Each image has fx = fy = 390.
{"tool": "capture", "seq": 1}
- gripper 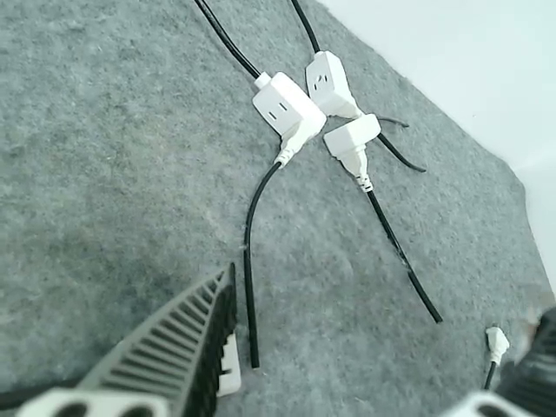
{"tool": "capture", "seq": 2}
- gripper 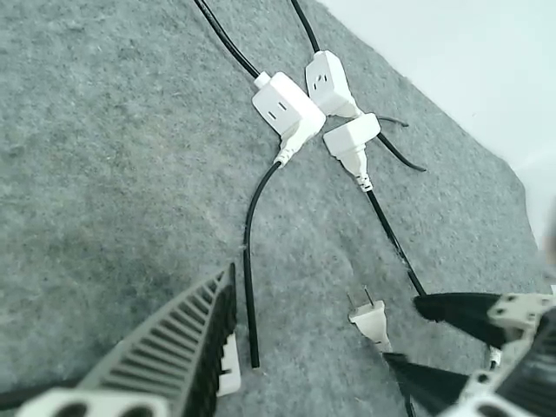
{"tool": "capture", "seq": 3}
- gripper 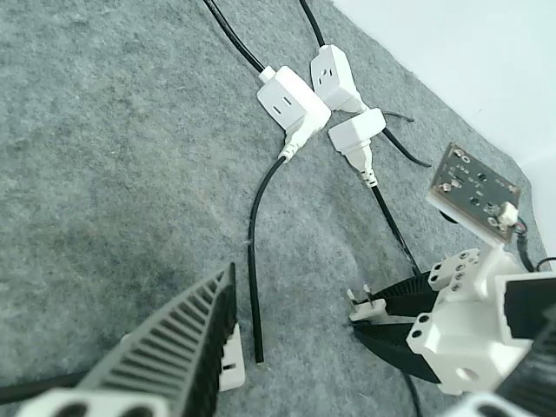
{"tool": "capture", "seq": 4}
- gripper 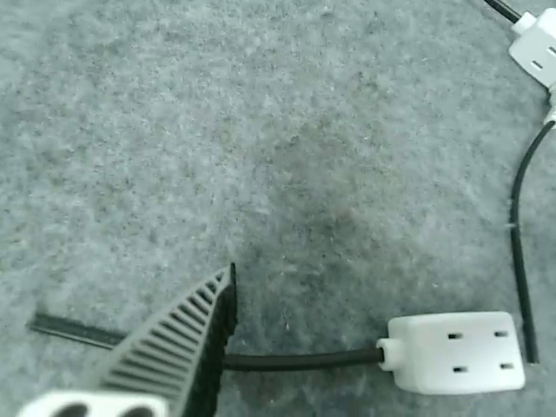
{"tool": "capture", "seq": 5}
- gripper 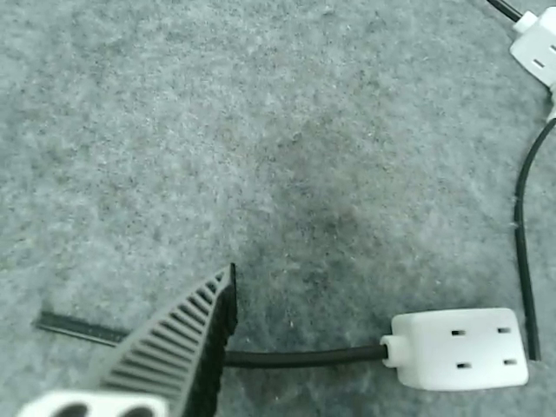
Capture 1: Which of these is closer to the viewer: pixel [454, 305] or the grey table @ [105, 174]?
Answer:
That would be the grey table @ [105, 174].
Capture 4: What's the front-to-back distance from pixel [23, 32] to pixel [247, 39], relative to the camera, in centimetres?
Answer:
Around 2.8 cm, I think.
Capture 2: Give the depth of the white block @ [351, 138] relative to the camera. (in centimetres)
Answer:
31.4 cm.
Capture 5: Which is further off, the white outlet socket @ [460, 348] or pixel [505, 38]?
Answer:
Probably pixel [505, 38].
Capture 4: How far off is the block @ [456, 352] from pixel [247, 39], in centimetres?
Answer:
Straight line: 16.8 cm.
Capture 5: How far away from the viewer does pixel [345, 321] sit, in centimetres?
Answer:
Roughly 16.2 cm from the viewpoint.
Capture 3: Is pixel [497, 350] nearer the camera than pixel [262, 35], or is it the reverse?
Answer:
Pixel [497, 350], by the look of it.
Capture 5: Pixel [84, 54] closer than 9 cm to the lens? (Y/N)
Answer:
N
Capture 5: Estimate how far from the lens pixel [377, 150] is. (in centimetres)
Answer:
19.3 cm.
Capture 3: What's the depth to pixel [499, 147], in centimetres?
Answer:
Approximately 65.4 cm.
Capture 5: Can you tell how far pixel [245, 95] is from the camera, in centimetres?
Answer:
Looks like 18.4 cm.
